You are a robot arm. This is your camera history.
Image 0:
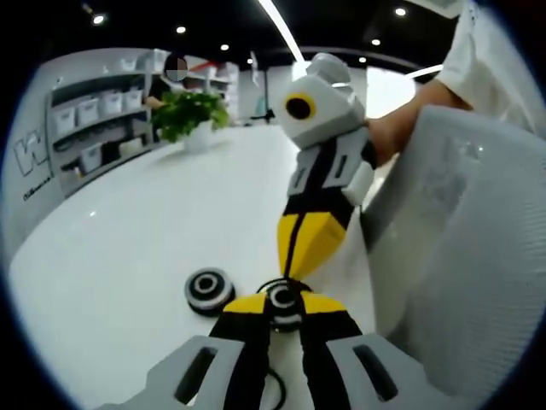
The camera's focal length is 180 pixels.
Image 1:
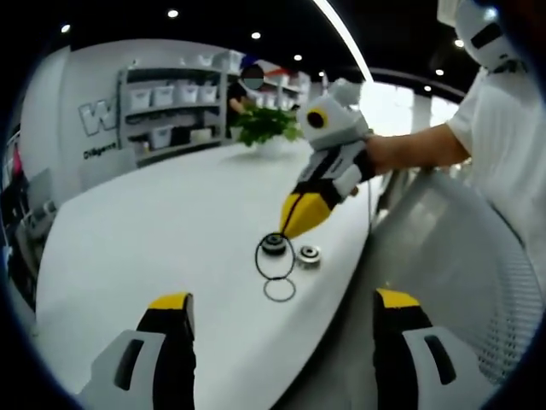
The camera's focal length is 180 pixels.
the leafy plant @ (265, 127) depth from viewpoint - 0.834 metres
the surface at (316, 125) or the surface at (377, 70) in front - the surface at (316, 125)
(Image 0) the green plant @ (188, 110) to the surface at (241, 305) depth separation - 0.488 metres
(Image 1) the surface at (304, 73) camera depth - 3.651 metres
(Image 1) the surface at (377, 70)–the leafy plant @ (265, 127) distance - 4.400 metres
